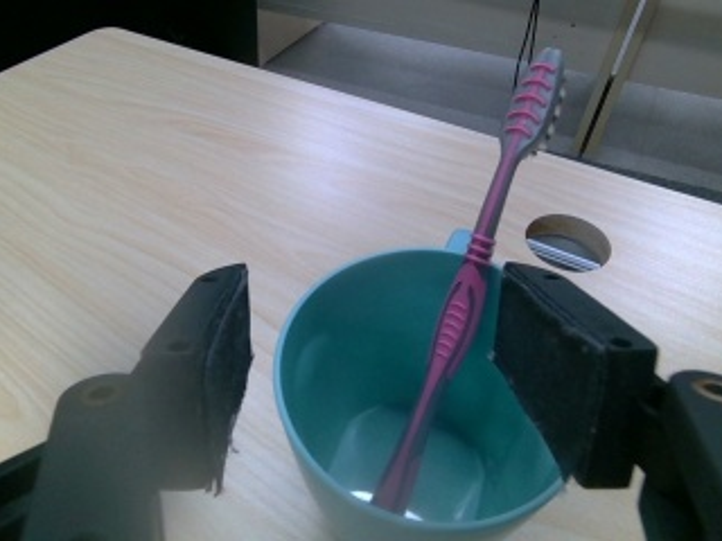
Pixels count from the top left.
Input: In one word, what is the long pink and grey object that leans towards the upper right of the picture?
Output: Toothbrush
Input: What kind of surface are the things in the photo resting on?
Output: They are on a light wood-grain table or desk top.
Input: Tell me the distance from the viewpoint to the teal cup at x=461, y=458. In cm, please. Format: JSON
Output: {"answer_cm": 21.6}
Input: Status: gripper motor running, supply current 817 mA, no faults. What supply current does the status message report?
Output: The reported supply current is 817 mA.
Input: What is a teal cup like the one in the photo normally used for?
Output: Holding drinks
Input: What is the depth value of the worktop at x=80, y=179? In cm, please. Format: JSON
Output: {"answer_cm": 35.9}
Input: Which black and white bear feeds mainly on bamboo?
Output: The giant panda
